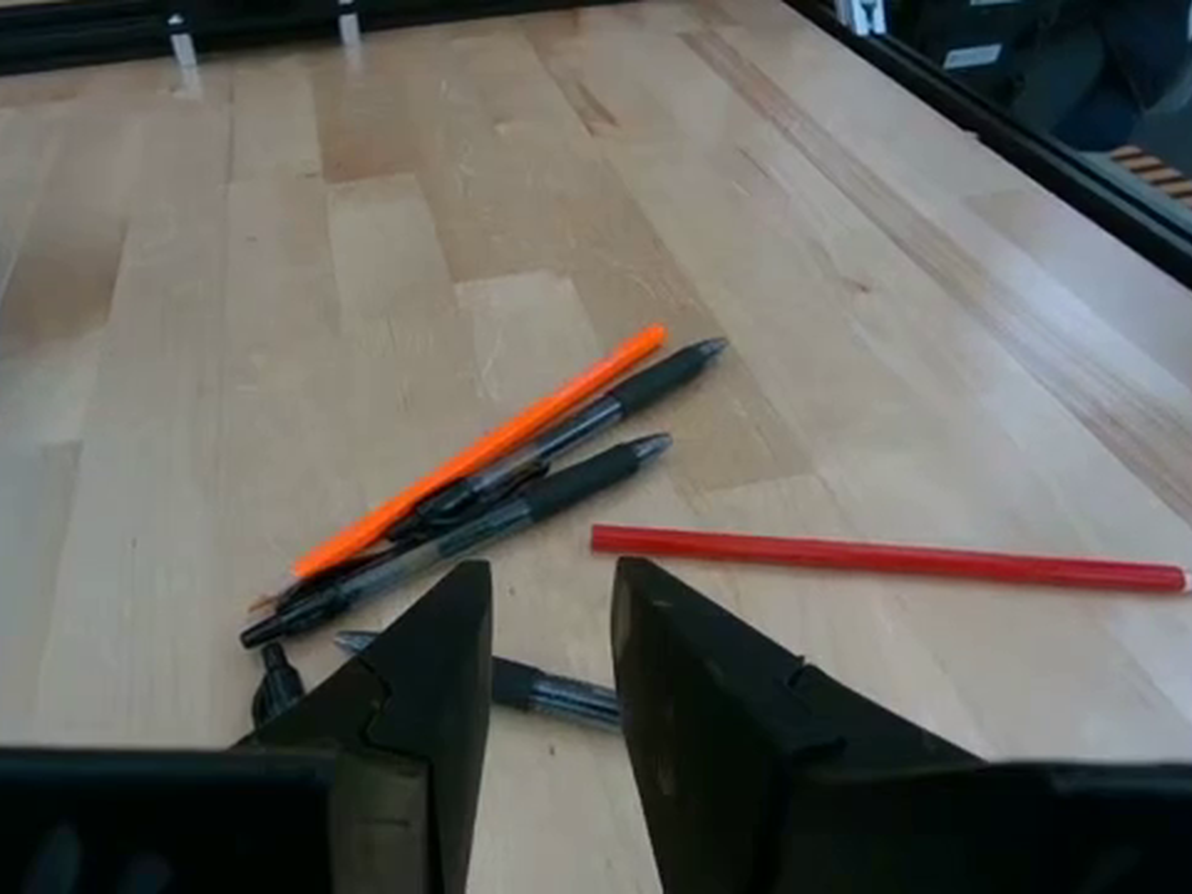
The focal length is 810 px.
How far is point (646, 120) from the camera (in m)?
0.429
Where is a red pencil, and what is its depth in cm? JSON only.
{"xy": [741, 547], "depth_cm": 22.9}
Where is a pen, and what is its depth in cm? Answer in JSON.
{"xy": [614, 463], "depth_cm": 24.7}
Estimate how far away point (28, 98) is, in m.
0.483
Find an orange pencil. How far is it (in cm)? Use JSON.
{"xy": [559, 401], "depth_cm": 27.0}
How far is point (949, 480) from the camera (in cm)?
24.8
